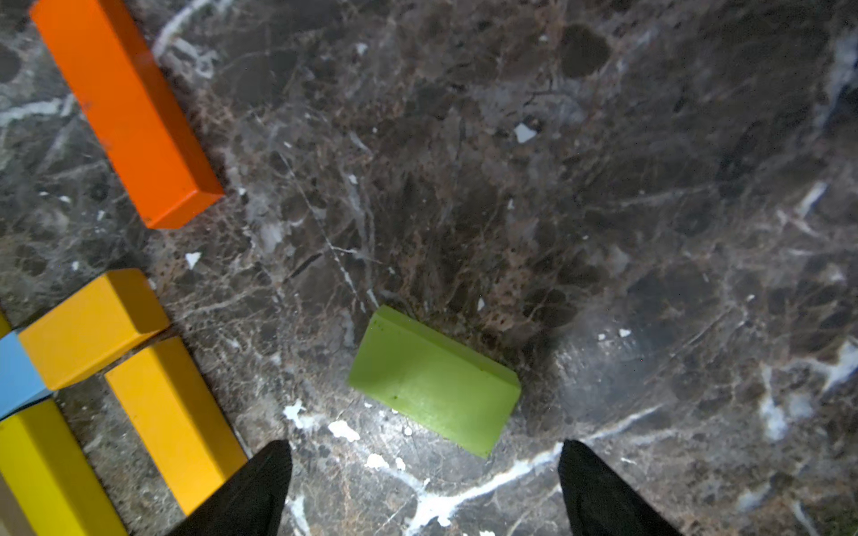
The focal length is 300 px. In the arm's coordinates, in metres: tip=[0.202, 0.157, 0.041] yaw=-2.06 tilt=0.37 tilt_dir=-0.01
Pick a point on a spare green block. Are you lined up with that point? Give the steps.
Spare green block: pixel (433, 380)
Where the gripper would land: (435, 411)
Gap right in the image ≈ 0.000 m
Gap up in the image ≈ 0.011 m
Image right, in the arm's axes = (cos(yaw), sin(yaw)) = (cos(-2.06), sin(-2.06)) = (-0.470, -0.883)
Image up, in the arm's axes = (-sin(yaw), cos(yaw)) = (0.883, -0.470)
Move = gap right * image right + gap up * image up = 0.000 * (-0.470, -0.883) + 0.011 * (0.883, -0.470) = (0.010, -0.005) m
New position = tip + move = (0.202, 0.157) + (0.010, -0.005) = (0.212, 0.152) m
Length of the move = sqrt(0.010^2 + (-0.005)^2) = 0.011 m
Lined up (within 0.02 m)? 0.011 < 0.02, so yes
